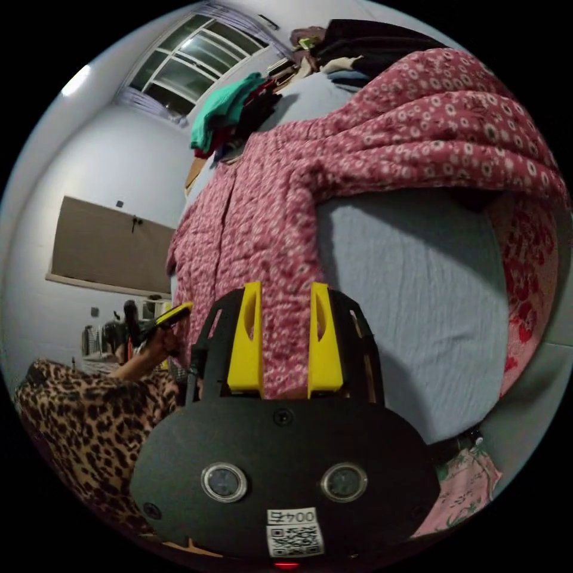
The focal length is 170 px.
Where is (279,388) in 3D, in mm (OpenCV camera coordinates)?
(-13, 142, 216)

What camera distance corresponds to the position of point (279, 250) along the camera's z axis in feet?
0.746

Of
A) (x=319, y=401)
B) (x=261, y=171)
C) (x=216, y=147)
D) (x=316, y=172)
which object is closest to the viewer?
(x=319, y=401)

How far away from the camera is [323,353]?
0.072m

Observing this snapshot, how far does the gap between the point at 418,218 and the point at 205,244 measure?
1.445 feet

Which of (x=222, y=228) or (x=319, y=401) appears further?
(x=222, y=228)

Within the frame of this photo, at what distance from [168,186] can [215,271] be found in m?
2.894

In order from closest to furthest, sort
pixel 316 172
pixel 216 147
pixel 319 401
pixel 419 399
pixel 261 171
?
1. pixel 319 401
2. pixel 419 399
3. pixel 316 172
4. pixel 261 171
5. pixel 216 147

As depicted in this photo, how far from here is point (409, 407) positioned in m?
0.140

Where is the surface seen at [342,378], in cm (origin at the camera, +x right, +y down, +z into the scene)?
(2.3, 3.7, 6.2)

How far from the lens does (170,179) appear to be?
1948 mm

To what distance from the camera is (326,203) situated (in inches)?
9.52

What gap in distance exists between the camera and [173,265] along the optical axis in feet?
1.734

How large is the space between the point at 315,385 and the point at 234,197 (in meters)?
0.408

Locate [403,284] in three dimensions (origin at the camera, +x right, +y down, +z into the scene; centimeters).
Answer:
(13.9, -0.7, 17.1)

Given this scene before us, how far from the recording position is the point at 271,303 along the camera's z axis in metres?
0.239

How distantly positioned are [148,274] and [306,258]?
1.666m

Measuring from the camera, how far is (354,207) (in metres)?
0.216

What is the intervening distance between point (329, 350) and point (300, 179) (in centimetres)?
24.0

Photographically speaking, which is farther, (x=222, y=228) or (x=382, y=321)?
(x=222, y=228)

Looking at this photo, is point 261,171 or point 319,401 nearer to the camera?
point 319,401

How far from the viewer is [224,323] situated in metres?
0.083

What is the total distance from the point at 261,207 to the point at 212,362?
0.890 feet
